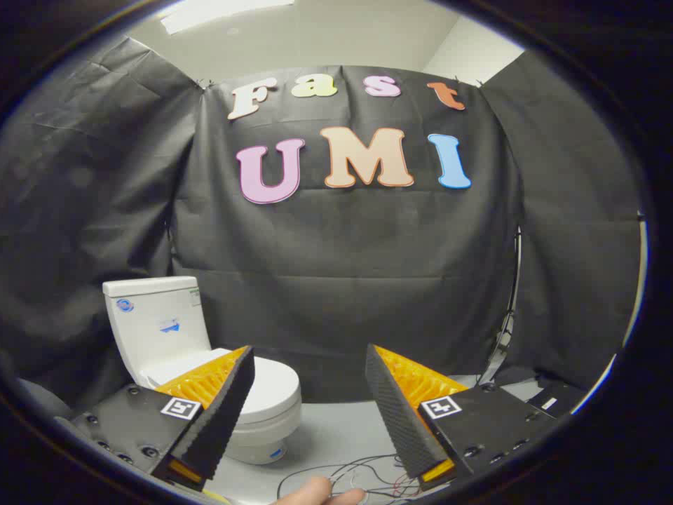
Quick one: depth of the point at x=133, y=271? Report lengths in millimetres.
614 mm
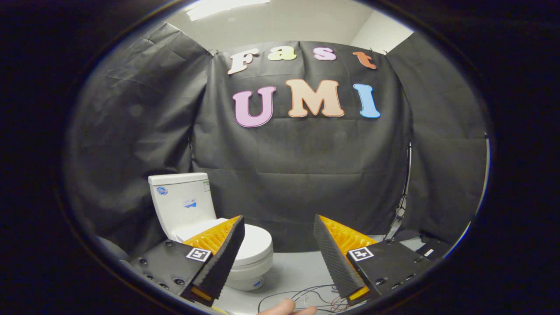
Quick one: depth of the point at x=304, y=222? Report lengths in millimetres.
831 mm
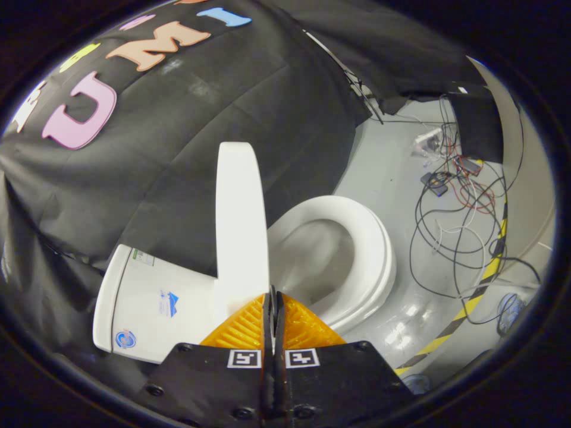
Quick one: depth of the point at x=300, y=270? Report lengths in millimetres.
469 mm
